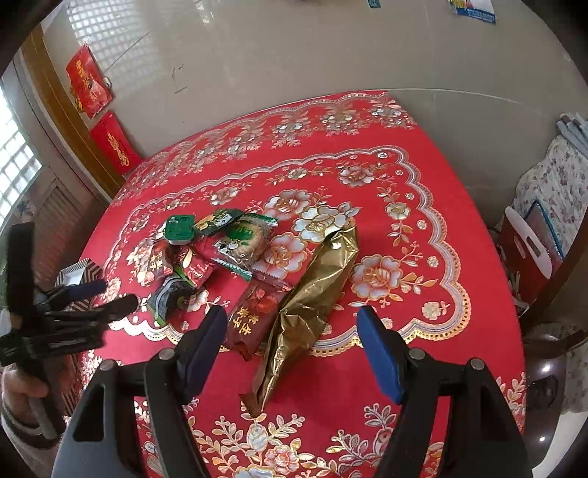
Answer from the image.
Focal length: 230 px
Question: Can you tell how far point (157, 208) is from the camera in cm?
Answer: Approximately 39.1 cm

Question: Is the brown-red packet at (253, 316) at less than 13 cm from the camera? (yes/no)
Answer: No

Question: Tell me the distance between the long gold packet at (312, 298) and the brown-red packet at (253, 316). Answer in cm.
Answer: Approximately 5.3 cm

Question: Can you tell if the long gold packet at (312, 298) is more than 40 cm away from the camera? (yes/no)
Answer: No

